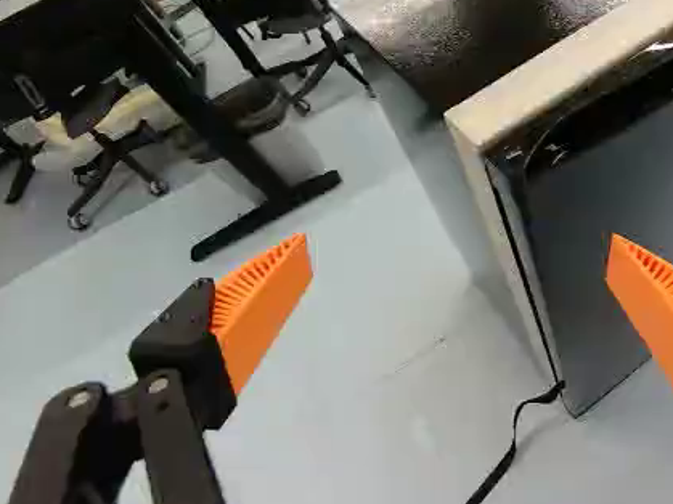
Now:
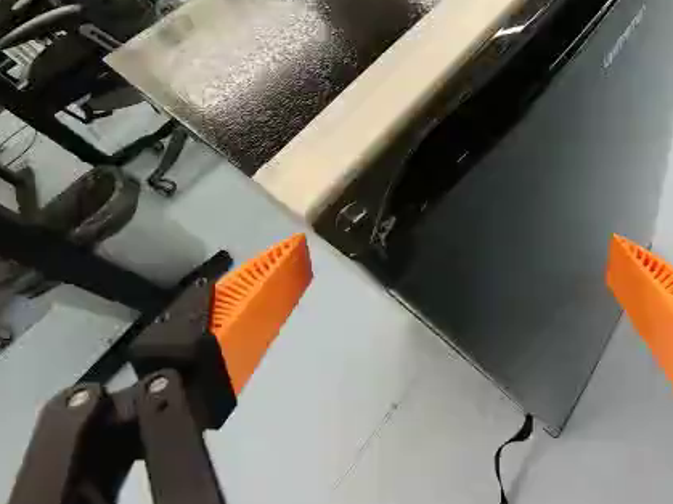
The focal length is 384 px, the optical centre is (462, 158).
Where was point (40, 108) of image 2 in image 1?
[229, 18]
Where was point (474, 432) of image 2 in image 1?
[501, 388]
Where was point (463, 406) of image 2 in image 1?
[499, 362]
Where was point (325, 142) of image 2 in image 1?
[498, 101]
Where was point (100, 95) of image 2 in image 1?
[275, 19]
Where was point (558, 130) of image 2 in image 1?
[667, 138]
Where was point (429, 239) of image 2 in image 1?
[553, 184]
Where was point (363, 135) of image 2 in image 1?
[527, 103]
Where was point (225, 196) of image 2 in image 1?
[345, 127]
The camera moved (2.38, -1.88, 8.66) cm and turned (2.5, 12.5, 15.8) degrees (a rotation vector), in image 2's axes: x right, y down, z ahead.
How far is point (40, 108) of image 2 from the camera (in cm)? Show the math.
Same point in image 1: (229, 18)
Lens distortion: too large to triangulate
Estimated depth: about 122.3 cm
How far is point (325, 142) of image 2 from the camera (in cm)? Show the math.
Same point in image 1: (498, 101)
Lens distortion: small
Without the rotation = (498, 101) rotated by (-2.5, -12.5, -15.8) degrees = (400, 121)
Shift in x = 400 - 325 = 75 px
Pixels from centre = 400 - 462 = -62 px
Depth = (focal length * move right - pixels from centre * move ahead) / shift = (384 * 2.38 - (-62) * 8.66) / 75 = (913.92 - (-536.92)) / 75 = 1450.84 / 75 = 19.3 cm
